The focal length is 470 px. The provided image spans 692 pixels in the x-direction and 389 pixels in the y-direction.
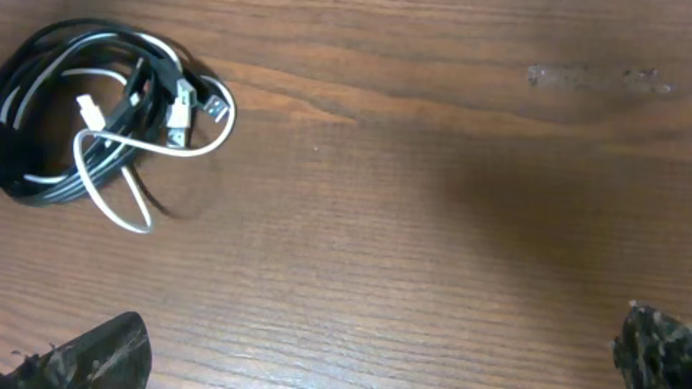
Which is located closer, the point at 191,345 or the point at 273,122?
the point at 191,345

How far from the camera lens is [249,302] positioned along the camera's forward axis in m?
0.27

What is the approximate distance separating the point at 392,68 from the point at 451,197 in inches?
3.51

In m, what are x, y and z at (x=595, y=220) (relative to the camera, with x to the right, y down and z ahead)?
(0.137, 0.014, 0.247)

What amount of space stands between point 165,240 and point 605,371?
0.825ft

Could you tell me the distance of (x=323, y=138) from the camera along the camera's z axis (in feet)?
0.93

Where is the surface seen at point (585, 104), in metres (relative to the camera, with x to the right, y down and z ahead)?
(0.140, -0.053, 0.263)

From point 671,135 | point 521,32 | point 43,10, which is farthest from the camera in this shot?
point 43,10

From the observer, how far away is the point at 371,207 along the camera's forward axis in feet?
0.88

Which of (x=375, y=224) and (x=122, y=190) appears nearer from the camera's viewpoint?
(x=375, y=224)

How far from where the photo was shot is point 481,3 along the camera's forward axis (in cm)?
28.9

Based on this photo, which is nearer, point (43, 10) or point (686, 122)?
point (686, 122)

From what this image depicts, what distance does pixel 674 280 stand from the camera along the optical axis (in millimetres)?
233

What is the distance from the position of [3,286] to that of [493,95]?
315 millimetres

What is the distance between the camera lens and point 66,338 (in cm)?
27.6

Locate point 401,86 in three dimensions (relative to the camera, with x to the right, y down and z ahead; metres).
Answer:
(0.034, -0.066, 0.283)

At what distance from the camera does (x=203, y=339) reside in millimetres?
264

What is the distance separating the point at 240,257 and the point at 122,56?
0.520ft

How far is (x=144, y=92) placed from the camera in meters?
0.29

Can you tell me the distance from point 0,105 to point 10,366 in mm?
160

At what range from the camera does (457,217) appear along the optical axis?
0.850 ft

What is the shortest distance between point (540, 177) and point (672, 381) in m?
0.19

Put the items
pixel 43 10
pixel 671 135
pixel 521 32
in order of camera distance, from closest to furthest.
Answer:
pixel 671 135 < pixel 521 32 < pixel 43 10
